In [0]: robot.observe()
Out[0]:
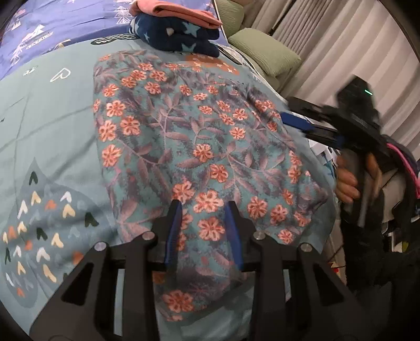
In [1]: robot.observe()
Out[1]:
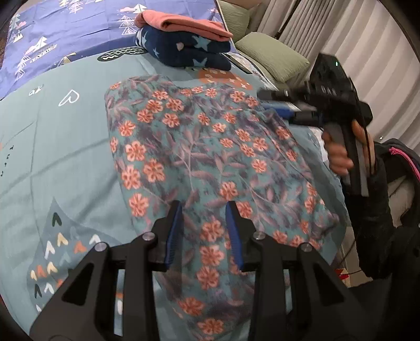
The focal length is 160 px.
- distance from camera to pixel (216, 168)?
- 161 millimeters.
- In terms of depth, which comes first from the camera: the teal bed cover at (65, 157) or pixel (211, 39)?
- The teal bed cover at (65, 157).
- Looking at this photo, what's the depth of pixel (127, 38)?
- 455 millimeters.
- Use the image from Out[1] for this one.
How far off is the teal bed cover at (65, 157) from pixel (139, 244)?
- 149 millimeters.
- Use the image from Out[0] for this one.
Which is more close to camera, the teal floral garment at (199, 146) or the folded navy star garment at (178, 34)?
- The teal floral garment.
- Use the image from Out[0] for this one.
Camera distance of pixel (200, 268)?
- 93 millimeters.
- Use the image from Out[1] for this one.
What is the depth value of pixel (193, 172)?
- 152 millimeters.
